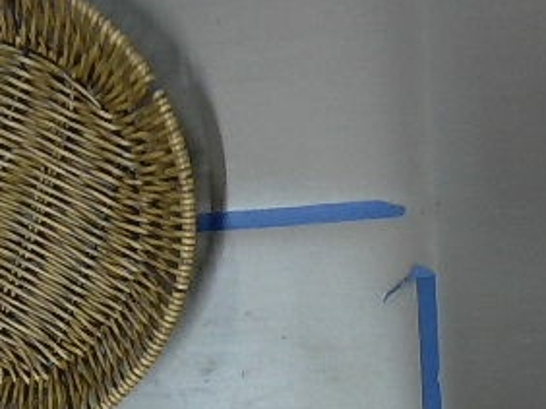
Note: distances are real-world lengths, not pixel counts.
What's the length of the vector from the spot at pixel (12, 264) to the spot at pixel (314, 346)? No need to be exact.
Just about 17cm.
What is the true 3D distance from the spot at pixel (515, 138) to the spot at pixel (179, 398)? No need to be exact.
Somewhere around 22cm.
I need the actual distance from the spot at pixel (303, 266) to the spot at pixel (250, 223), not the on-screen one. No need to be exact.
Close to 4cm.
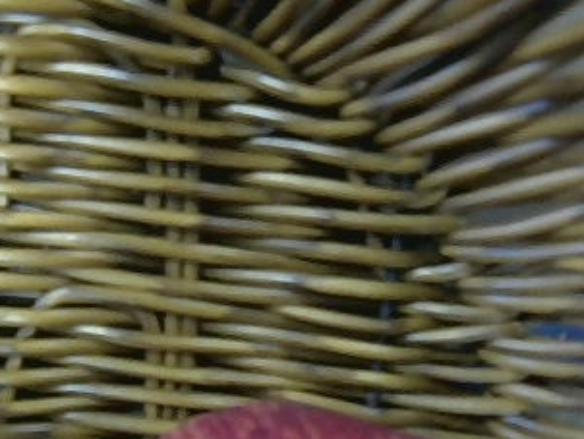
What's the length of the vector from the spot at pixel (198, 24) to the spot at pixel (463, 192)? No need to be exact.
Just about 5cm.
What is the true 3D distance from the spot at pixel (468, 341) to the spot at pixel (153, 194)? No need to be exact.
Somewhere around 6cm.
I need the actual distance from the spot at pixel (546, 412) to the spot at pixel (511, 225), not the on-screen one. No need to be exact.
Close to 3cm.
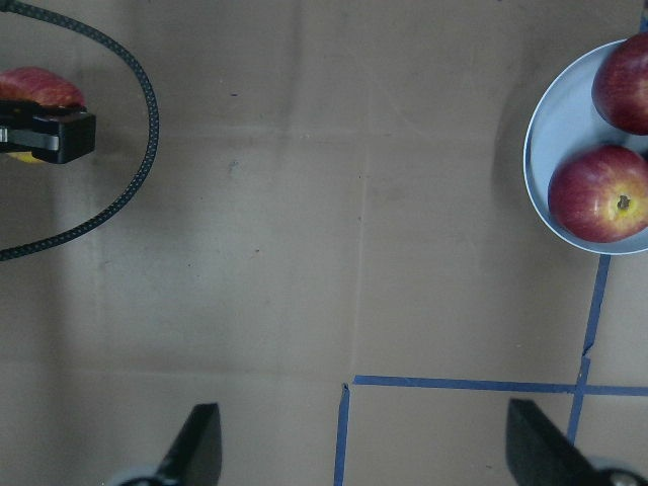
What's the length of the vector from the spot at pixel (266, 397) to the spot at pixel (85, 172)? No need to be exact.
Just about 27cm.
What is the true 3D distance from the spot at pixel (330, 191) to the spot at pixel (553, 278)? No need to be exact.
Somewhere around 23cm.
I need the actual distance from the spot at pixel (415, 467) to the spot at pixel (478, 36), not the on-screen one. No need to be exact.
Close to 42cm.
